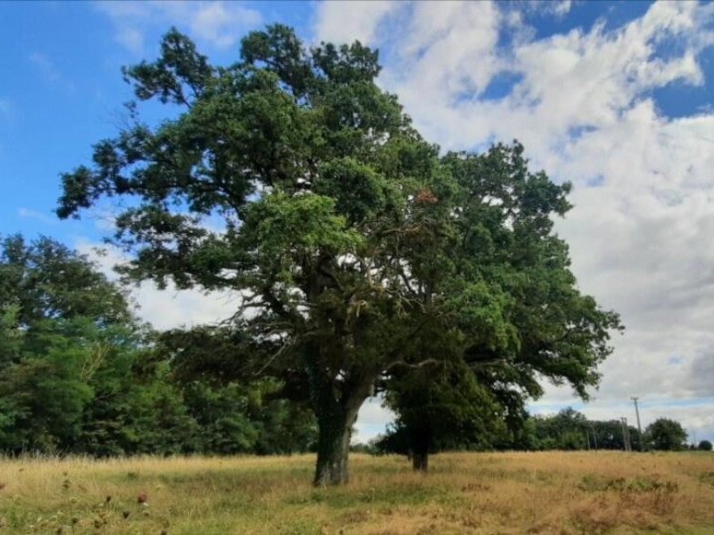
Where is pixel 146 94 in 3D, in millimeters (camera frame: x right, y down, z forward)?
(-5878, -4927, 17355)

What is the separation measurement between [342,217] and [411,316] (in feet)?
15.3

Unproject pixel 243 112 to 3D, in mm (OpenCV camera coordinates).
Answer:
(-2642, -3694, 14270)

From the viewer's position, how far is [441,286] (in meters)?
15.8

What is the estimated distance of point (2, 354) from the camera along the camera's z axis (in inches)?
1555

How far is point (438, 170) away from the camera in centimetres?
1668

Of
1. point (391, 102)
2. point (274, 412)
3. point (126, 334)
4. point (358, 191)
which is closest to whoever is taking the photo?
point (358, 191)

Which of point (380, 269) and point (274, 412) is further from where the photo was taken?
point (274, 412)

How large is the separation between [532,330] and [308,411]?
11315mm

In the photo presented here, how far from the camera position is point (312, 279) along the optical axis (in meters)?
17.4

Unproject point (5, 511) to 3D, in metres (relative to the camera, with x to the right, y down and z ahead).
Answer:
(-6.26, 4.39, 11.31)

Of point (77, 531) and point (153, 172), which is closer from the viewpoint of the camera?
point (77, 531)

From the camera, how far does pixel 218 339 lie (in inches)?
678

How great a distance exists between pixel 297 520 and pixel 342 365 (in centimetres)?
729

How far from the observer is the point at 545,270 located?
1798 centimetres

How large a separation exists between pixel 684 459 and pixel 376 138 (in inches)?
1131

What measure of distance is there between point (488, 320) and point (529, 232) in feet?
24.4

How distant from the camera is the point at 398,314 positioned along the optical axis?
1569 centimetres

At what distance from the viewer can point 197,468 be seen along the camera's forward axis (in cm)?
2802

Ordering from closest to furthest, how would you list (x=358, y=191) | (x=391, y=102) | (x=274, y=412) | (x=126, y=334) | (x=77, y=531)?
1. (x=77, y=531)
2. (x=358, y=191)
3. (x=391, y=102)
4. (x=126, y=334)
5. (x=274, y=412)

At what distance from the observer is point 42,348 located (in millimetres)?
42611

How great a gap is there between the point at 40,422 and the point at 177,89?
2984 cm

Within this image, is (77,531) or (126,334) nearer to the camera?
(77,531)
